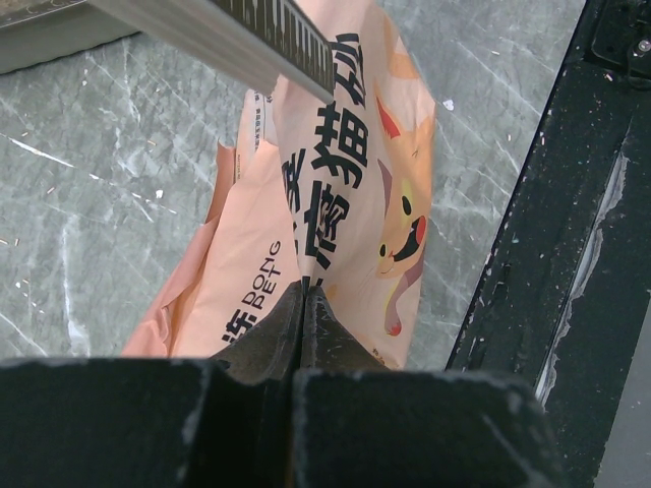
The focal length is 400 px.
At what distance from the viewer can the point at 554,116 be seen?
31.9cm

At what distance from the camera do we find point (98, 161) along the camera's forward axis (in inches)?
12.65

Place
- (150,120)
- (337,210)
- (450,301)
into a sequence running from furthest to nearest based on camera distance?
1. (150,120)
2. (450,301)
3. (337,210)

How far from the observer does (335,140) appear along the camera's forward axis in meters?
0.141

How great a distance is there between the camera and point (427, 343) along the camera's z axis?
29.2 cm

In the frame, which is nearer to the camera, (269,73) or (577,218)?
(269,73)

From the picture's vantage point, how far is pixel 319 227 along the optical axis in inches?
5.33

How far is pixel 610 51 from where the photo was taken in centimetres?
32.2

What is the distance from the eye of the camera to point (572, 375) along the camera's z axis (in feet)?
0.924

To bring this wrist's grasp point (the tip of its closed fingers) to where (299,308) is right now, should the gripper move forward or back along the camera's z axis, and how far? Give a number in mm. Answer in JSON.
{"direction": "back", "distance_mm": 33}

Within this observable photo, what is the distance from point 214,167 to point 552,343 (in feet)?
0.946

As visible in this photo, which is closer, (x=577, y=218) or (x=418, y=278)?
(x=418, y=278)

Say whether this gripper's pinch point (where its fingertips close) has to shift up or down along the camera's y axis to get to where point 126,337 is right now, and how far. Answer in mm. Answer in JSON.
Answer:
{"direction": "down", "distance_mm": 50}

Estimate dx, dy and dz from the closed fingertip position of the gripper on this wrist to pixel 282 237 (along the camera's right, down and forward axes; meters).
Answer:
(-0.013, -0.022, 0.033)

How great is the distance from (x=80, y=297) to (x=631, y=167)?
437 millimetres

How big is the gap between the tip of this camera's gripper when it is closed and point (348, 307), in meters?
0.031

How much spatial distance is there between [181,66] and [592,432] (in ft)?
1.384

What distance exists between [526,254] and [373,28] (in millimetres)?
211

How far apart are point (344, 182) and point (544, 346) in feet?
0.753

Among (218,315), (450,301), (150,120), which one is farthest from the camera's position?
(150,120)

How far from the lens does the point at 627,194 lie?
30.3 centimetres

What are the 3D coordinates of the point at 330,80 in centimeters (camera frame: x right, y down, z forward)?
(0.2, -5.1, 12.2)

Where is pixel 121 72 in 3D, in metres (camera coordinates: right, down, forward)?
(-0.172, -0.148, 0.334)

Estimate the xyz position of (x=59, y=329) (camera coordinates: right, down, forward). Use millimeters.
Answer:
(-201, 63, 299)

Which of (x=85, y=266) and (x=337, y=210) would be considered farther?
(x=85, y=266)

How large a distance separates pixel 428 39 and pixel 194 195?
0.770ft

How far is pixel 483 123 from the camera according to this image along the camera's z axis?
320 mm
